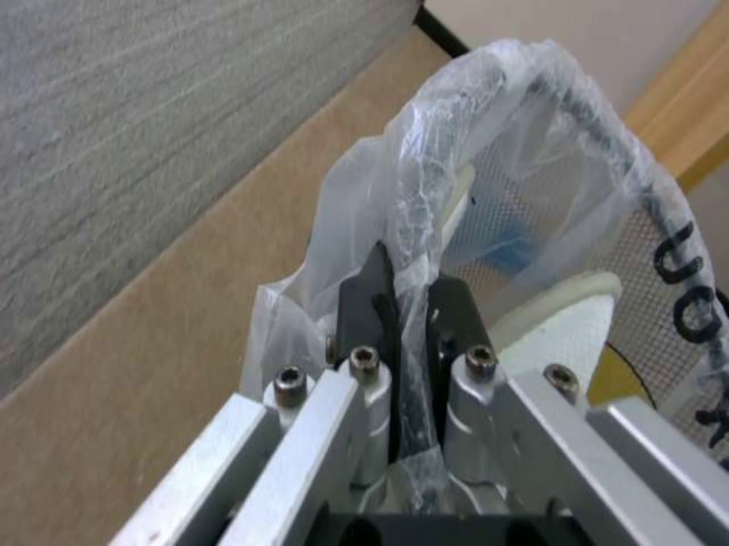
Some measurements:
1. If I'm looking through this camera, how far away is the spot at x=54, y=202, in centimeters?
46.8 cm
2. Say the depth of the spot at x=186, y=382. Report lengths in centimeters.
43.8 cm
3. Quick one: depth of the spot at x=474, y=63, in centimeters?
12.7 cm
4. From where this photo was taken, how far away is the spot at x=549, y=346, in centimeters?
15.7 cm
